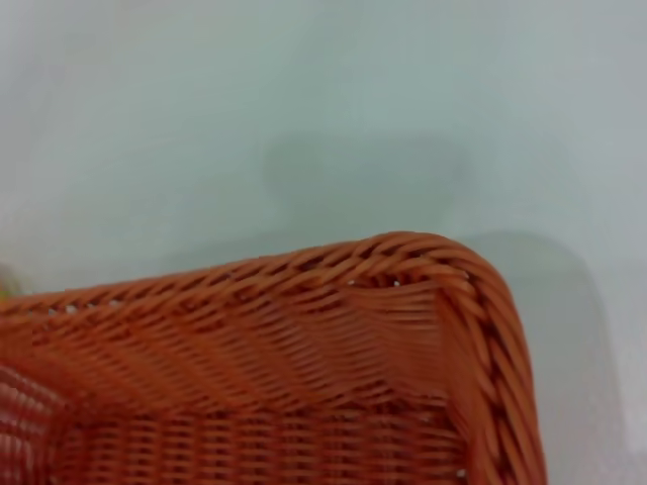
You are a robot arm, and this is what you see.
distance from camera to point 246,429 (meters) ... 0.273
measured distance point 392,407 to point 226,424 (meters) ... 0.077
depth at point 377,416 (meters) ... 0.252
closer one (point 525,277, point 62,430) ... point 525,277
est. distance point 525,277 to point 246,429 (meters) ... 0.138
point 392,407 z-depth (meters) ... 0.253
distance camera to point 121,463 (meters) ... 0.291
